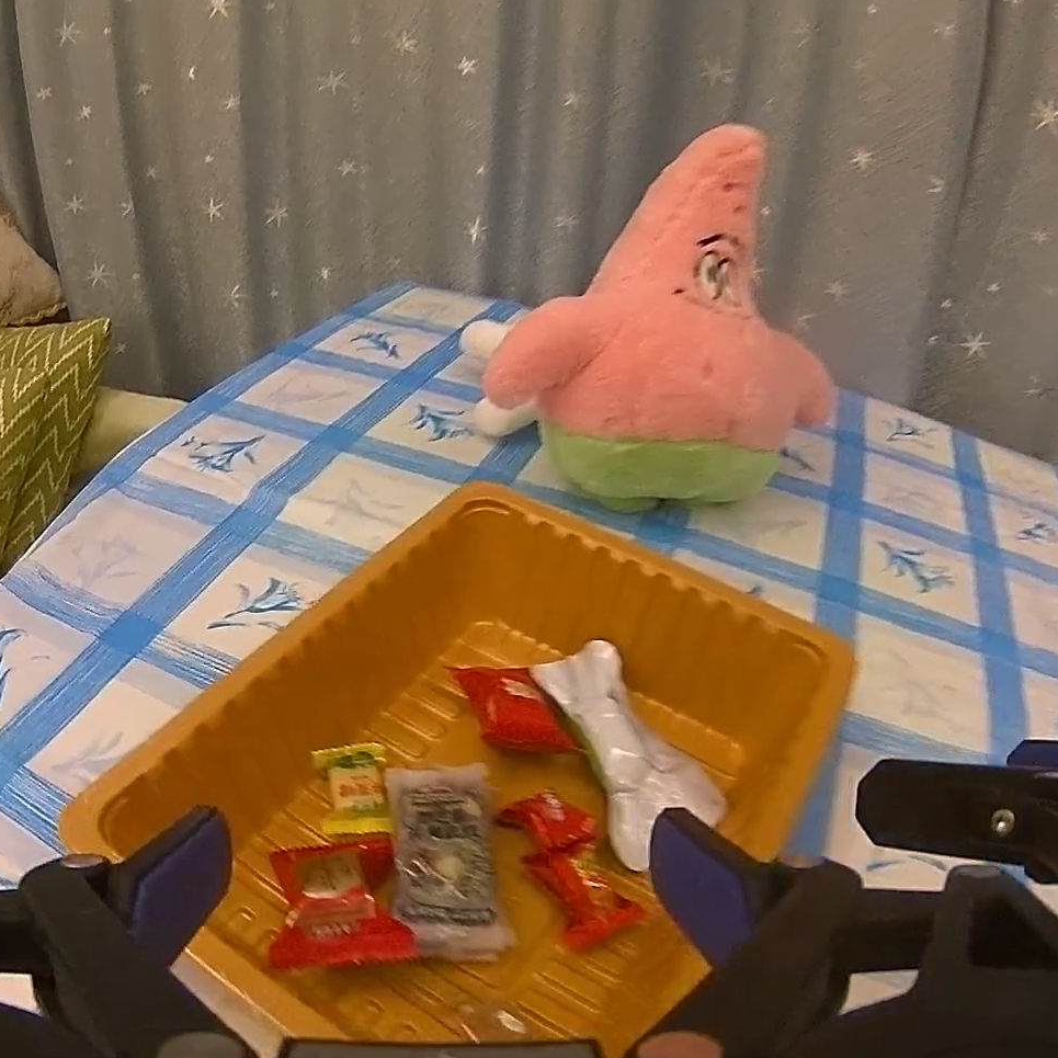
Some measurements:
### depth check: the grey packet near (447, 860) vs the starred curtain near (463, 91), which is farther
The starred curtain.

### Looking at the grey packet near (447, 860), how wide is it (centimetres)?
3.8 centimetres.

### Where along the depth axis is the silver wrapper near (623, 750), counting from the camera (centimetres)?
34.4 centimetres.

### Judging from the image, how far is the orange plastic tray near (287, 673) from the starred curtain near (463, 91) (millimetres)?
649 millimetres.

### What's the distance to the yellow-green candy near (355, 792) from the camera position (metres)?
0.336 metres.

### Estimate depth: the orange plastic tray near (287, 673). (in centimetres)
32.8 centimetres.

